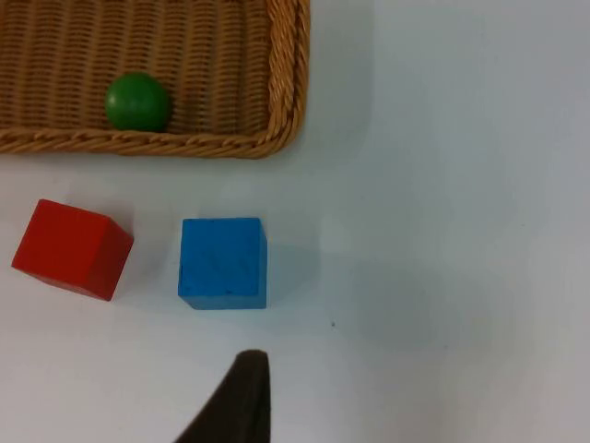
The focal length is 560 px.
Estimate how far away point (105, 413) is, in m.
0.366
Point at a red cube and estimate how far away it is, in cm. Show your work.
Pixel: (73, 250)
Edge pixels: (59, 286), (88, 211)
Size in the image = √((88 − 59)² + (286 − 211)²) = 80 px
Actual size ≈ 5.0 cm
Distance from the camera = focal length × actual size / size in the image = 560 × 5.0 / 80 = 35.0 cm
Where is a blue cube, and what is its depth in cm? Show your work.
Pixel: (223, 263)
Edge pixels: (223, 218), (223, 309)
Size in the image = 309 − 218 = 91 px
Actual size ≈ 6.0 cm
Distance from the camera = focal length × actual size / size in the image = 560 × 6.0 / 91 = 36.9 cm
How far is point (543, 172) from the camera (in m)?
0.404
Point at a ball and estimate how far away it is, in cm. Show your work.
Pixel: (136, 102)
Edge pixels: (105, 99), (172, 103)
Size in the image = √((172 − 105)² + (103 − 99)²) = 67 px
Actual size ≈ 4.6 cm
Distance from the camera = focal length × actual size / size in the image = 560 × 4.6 / 67 = 38.4 cm
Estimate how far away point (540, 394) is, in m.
0.356
